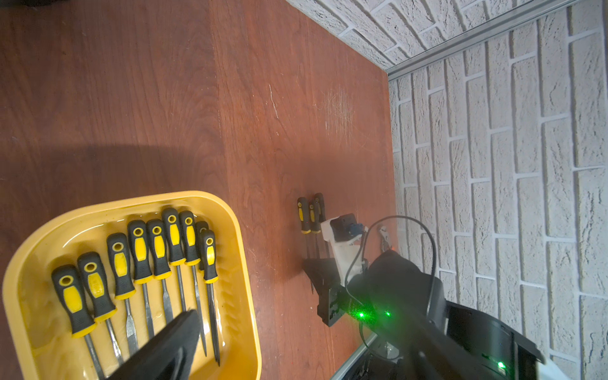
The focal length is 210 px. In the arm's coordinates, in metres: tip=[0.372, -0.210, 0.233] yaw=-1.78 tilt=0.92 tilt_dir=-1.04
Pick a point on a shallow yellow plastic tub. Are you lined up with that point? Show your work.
Shallow yellow plastic tub: at (53, 355)
Where the gripper would land if lowered vertically: (174, 255)
Offset right in the picture ≈ -0.086 m
Offset up in the picture ≈ -0.062 m
Picture right, in the arm's axes = (cos(yaw), sin(yaw)) = (cos(-1.78), sin(-1.78)) = (-0.208, -0.978)
Picture up, in the arm's axes = (-sin(yaw), cos(yaw)) = (0.978, -0.208)
Move = offset right * picture right + offset up * picture up = -0.086 * (-0.208, -0.978) + (-0.062) * (0.978, -0.208) = (-0.043, 0.097) m
Target = tip + move = (0.372, -0.210) + (-0.043, 0.097) = (0.329, -0.113) m
Length of the move = sqrt((-0.043)^2 + 0.097^2) = 0.106 m
Lined up (within 0.02 m)? 0.106 >= 0.02, so no
